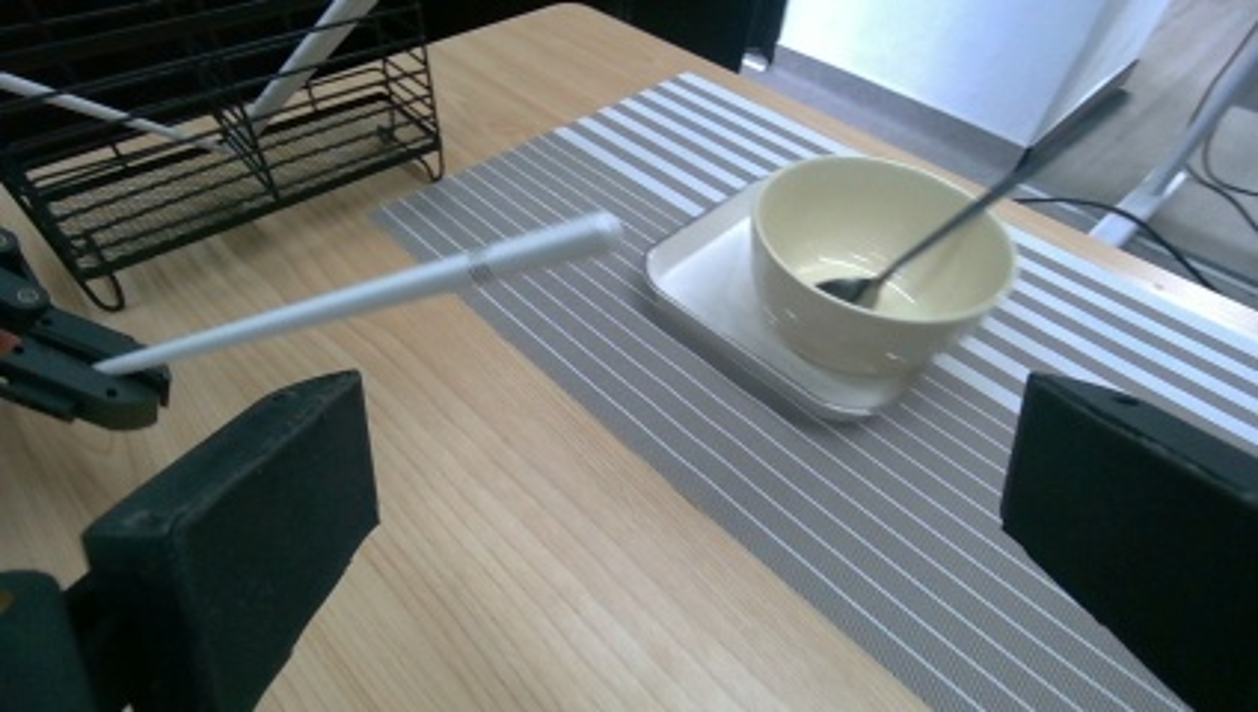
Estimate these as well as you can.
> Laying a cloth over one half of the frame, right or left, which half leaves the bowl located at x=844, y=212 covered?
right
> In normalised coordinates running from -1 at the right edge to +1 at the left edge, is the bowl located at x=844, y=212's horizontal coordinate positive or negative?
negative
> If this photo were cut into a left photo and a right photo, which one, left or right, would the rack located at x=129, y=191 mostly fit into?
left
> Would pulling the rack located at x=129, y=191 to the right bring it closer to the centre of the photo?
yes
